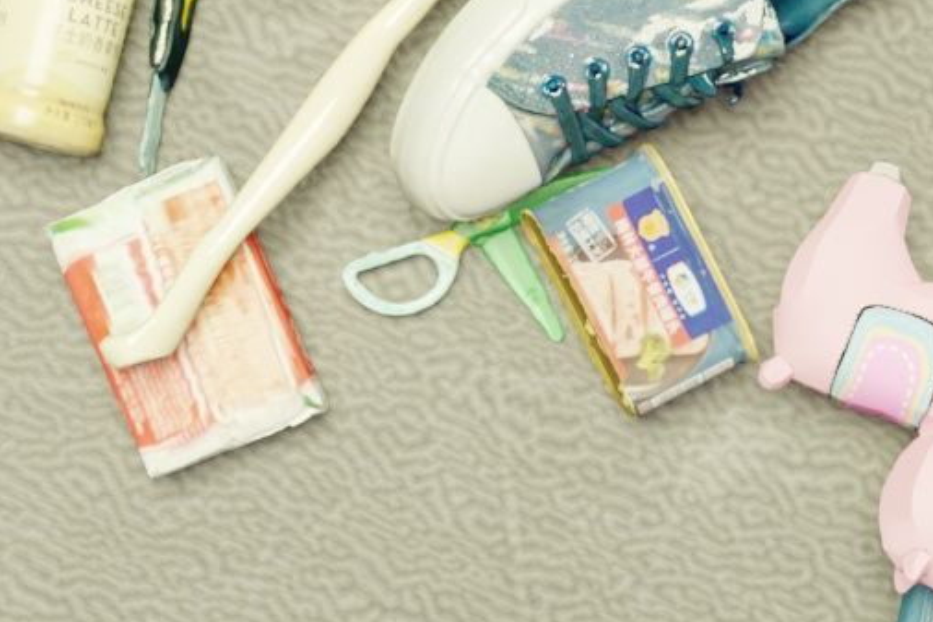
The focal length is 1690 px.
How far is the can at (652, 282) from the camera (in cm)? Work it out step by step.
Edges: (585, 181), (694, 389)
Actual size ≈ 9.5 cm
Apparent size = sqrt((694 - 585)^2 + (389 - 181)^2) = 235 px
Depth = focal length * actual size / apparent size = 1690 * 9.5 / 235 = 68.3 cm
